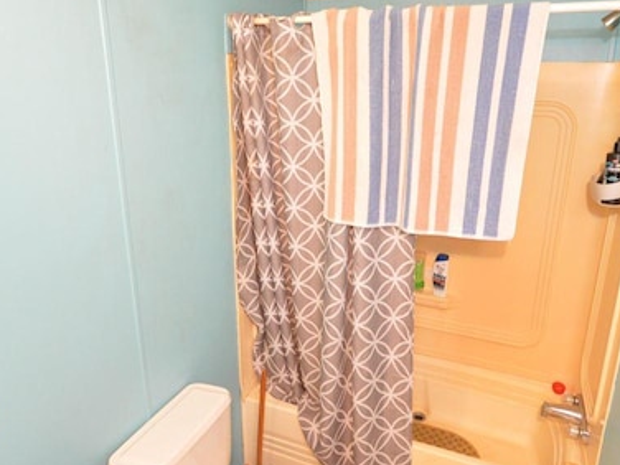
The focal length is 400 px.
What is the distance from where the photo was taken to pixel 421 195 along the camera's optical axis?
129 centimetres

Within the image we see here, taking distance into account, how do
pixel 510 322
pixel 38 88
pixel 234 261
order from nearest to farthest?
pixel 38 88, pixel 234 261, pixel 510 322

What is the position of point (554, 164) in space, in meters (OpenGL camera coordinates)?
(1.12, 0.32, -1.76)

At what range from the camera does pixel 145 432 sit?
4.07ft

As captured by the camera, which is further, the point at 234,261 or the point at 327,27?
the point at 234,261

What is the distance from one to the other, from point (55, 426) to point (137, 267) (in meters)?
0.43

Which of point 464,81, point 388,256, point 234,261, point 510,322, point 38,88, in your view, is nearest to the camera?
point 38,88

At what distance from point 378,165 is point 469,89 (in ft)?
1.18

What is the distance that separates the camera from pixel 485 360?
2105 mm

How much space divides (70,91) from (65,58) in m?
0.07

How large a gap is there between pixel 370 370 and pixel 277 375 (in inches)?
19.4

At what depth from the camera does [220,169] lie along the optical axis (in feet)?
4.98

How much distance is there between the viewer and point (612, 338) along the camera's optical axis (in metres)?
1.30

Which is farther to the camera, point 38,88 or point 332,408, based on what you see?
point 332,408

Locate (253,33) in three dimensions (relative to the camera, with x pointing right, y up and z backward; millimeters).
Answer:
(-195, 699, -1385)

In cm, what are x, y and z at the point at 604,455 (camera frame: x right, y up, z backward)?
(97, -73, -129)

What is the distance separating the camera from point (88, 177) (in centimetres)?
102

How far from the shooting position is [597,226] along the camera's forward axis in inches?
68.3

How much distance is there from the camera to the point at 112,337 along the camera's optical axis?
1.15 m

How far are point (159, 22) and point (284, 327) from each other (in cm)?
120

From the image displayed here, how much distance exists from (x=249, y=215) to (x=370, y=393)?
84cm

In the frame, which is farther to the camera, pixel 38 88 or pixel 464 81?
pixel 464 81

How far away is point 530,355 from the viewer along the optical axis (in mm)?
1998
